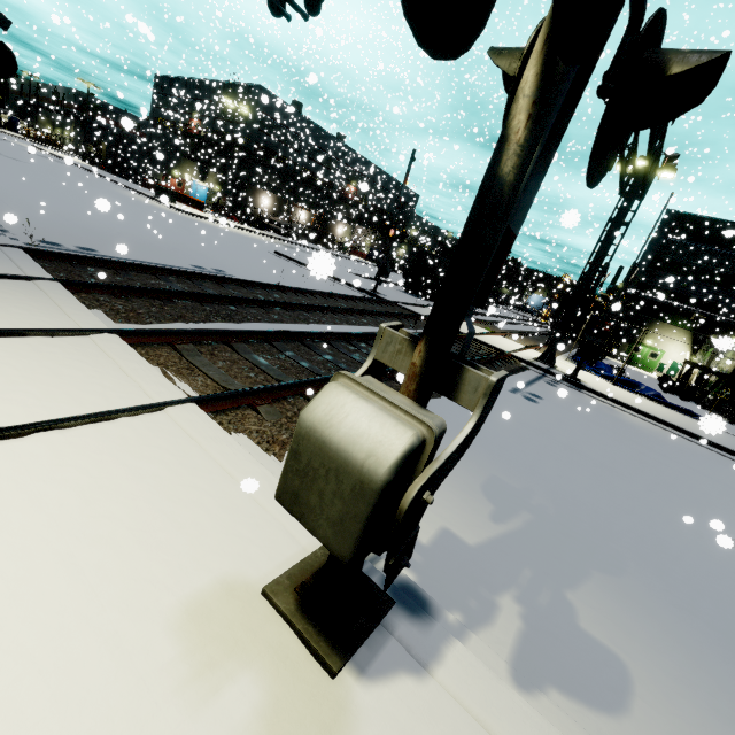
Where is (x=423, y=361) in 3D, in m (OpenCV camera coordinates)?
(0.30, -0.03, 1.95)

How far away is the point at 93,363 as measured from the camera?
4430mm

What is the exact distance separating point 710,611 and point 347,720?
16.2 feet

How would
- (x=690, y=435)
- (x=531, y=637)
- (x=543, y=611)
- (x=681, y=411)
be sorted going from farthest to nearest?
(x=681, y=411) → (x=690, y=435) → (x=543, y=611) → (x=531, y=637)

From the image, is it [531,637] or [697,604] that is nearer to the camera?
[531,637]

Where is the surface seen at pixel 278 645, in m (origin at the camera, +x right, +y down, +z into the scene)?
(-0.53, 1.67, 2.21)

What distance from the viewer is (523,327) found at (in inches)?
1417

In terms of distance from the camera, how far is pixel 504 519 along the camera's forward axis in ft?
15.5

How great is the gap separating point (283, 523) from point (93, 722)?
5.08ft

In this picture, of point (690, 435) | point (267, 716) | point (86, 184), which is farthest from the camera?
point (86, 184)

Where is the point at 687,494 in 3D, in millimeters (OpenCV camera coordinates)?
(6912, 2742, 7941)

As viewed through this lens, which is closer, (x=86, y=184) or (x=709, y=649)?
(x=709, y=649)

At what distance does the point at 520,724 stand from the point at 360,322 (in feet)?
38.4

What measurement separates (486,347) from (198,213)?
30.1 metres

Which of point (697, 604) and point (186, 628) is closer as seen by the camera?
point (186, 628)

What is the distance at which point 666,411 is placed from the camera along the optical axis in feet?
53.0

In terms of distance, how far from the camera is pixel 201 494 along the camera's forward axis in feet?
10.2

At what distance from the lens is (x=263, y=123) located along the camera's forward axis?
4466cm

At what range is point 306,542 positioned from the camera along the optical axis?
9.70ft

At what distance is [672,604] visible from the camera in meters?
4.28

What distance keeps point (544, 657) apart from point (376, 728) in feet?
6.03

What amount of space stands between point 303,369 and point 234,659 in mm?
5279

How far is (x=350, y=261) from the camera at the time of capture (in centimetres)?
4825
